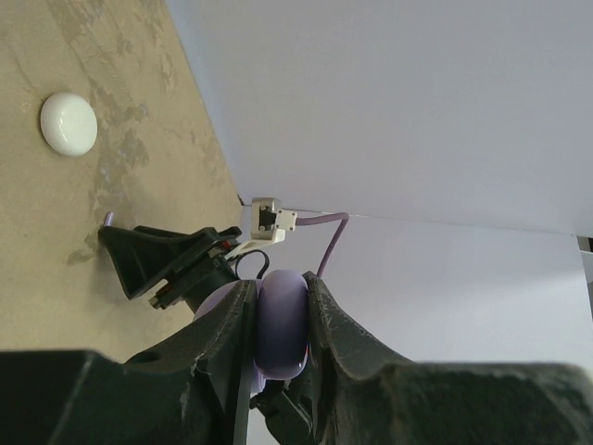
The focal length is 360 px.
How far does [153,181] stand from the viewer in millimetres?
462

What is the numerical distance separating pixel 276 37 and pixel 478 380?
1.846 feet

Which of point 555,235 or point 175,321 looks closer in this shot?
point 175,321

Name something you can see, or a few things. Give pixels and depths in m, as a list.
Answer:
- lilac charging case (283, 324): 0.128 m

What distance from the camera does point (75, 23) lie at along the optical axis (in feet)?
0.981

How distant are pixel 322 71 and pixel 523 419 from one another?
59.6 centimetres

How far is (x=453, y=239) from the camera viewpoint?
39.09 inches

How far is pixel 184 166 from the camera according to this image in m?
0.559

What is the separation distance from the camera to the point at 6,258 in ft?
0.835

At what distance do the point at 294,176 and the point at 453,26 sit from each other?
0.469 meters

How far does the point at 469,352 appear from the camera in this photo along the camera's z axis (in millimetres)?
880

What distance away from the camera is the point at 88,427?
32 mm

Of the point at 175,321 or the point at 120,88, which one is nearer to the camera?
the point at 120,88

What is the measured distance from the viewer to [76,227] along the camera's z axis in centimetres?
32.5

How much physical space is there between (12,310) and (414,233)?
0.906 meters

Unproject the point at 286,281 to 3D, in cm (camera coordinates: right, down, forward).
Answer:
(-0.5, 2.1, 13.6)

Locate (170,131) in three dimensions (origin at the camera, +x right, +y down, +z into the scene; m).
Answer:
(-0.181, -0.130, 0.495)

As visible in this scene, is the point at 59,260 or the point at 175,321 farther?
the point at 175,321
